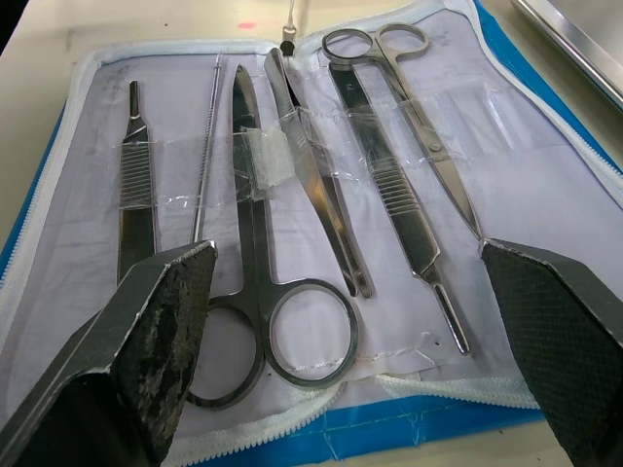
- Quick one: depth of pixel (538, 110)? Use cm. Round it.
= 13
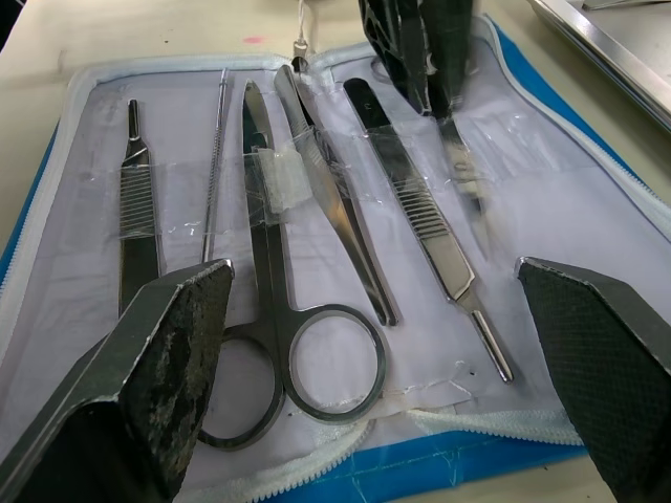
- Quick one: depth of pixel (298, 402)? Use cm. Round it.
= 9
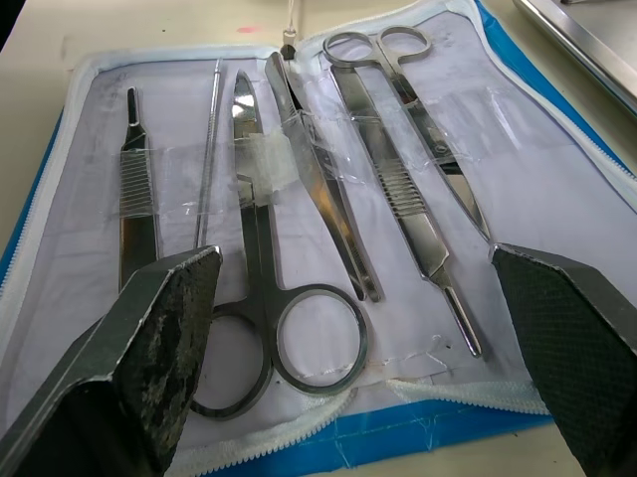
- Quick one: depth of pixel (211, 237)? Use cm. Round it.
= 11
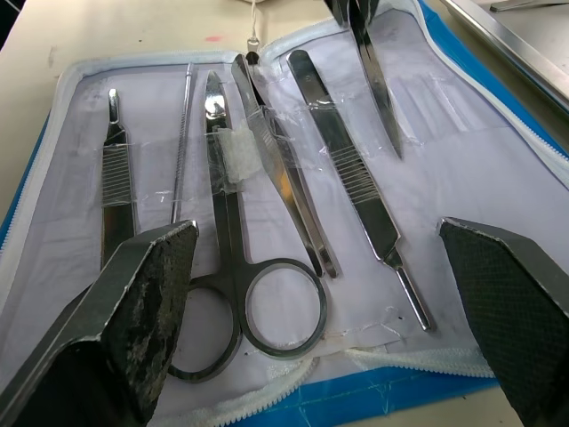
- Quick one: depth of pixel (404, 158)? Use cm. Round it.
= 12
